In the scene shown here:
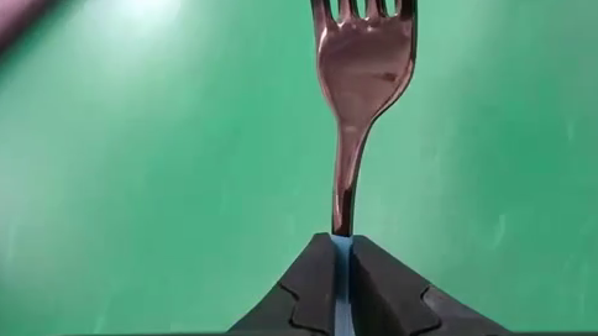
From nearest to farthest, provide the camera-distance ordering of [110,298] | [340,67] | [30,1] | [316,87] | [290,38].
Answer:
[340,67] < [110,298] < [316,87] < [290,38] < [30,1]

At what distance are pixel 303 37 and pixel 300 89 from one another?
1.95 inches

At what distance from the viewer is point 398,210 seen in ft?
0.706

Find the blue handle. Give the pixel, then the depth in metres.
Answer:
(341, 255), 0.095 metres

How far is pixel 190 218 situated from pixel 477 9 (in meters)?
0.234

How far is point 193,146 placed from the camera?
0.903ft

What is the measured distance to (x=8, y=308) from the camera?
0.248 meters

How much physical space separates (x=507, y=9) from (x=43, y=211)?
346mm

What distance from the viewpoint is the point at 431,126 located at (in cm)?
23.6

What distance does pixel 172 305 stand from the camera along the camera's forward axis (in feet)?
0.726

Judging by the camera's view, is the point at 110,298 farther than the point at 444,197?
Yes

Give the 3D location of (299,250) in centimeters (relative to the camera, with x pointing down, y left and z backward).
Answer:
(4.5, 0.0, -21.9)

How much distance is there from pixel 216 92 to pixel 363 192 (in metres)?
0.137

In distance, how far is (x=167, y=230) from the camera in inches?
9.74

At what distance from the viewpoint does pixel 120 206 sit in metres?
0.266

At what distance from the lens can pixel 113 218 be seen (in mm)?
262

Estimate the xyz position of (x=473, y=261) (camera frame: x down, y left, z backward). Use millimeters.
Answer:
(46, -86, -193)

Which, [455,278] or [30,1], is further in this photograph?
[30,1]
